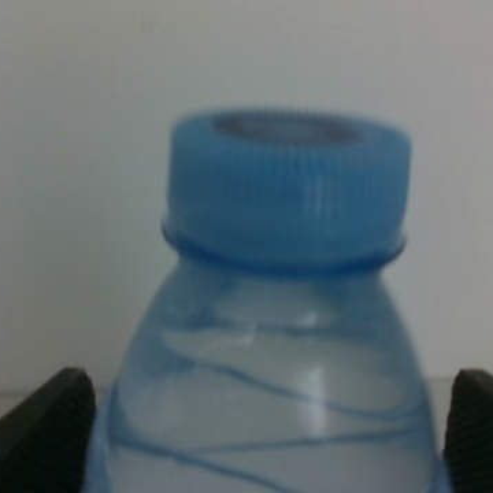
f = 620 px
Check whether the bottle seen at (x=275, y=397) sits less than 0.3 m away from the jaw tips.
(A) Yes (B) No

A

